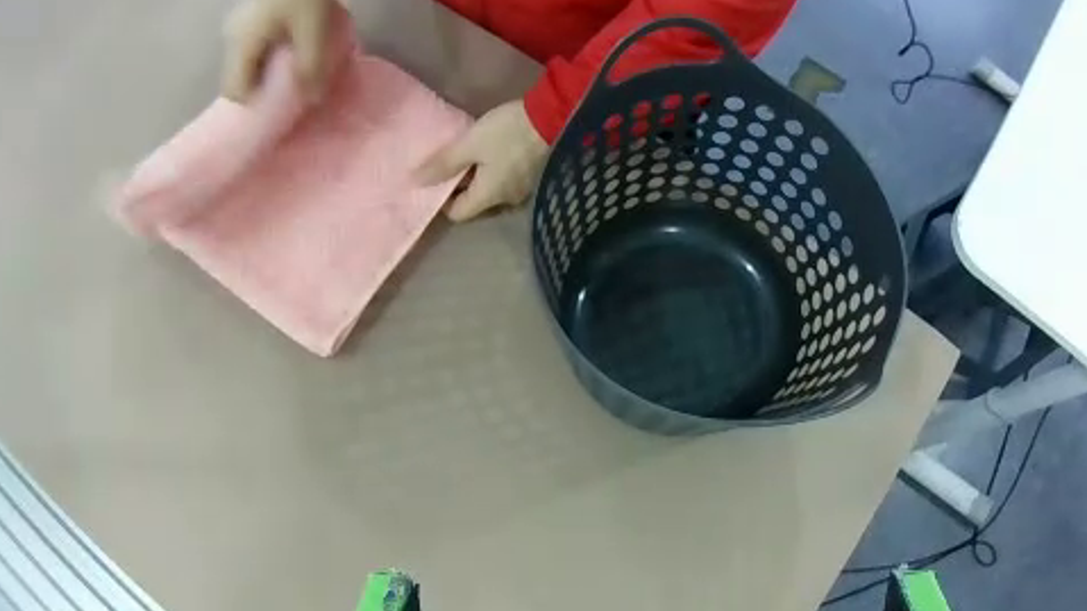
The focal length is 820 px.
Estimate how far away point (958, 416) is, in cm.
128.4
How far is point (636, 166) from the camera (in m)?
0.62
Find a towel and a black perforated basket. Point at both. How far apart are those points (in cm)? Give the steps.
Towel: pixel (289, 194), depth: about 66.9 cm
Black perforated basket: pixel (718, 244), depth: about 70.6 cm
Gap in the image plane: about 37.9 cm
Depth gap = 70.6 - 66.9 = 3.7 cm
Straight-line distance = sqrt(gap in the image plane^2 + depth gap^2) = sqrt(37.9^2 + 3.7^2) = 38.1 cm
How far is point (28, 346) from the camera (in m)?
0.63
